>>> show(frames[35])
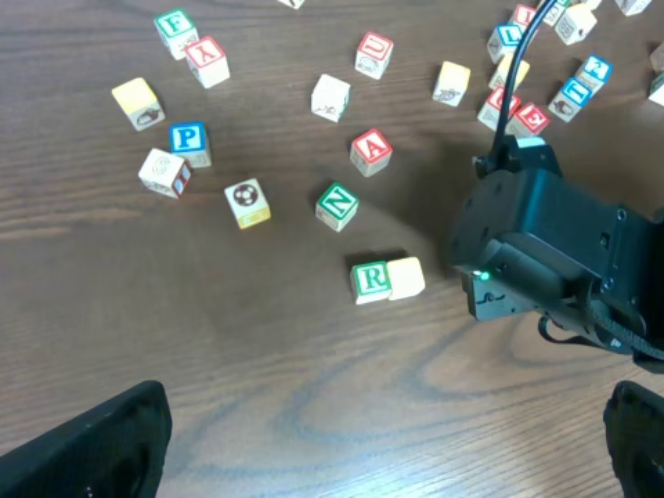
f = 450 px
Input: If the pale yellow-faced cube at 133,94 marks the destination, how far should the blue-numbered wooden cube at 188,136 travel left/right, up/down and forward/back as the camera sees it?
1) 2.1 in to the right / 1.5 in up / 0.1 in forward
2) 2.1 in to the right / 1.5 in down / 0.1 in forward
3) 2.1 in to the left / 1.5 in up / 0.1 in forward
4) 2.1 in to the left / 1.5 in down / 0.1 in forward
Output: 3) 2.1 in to the left / 1.5 in up / 0.1 in forward
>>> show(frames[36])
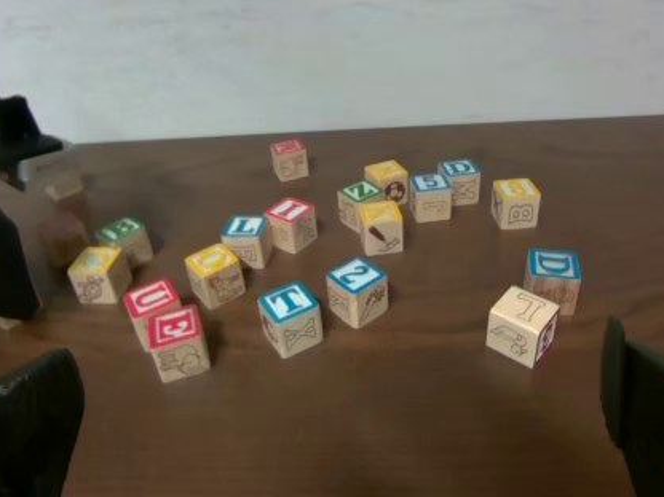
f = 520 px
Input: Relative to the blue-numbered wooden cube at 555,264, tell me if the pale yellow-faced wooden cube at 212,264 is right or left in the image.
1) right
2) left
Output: 2) left
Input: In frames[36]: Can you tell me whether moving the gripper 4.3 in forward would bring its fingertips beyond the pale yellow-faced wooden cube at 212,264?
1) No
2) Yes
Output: 1) No
